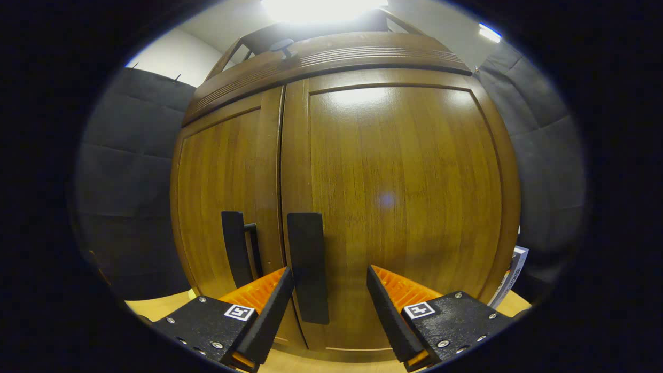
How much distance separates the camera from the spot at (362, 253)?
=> Approx. 15.3 cm
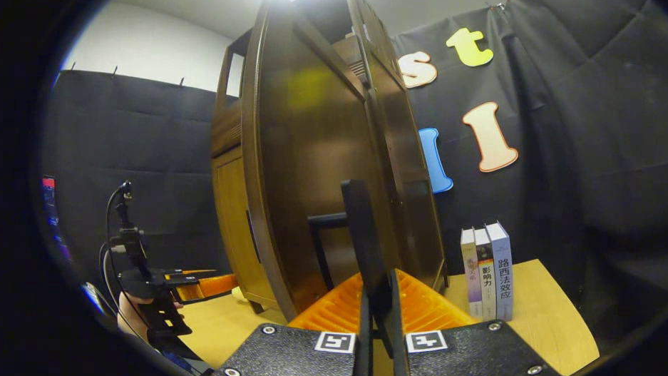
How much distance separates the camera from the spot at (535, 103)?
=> Approx. 53.0 cm
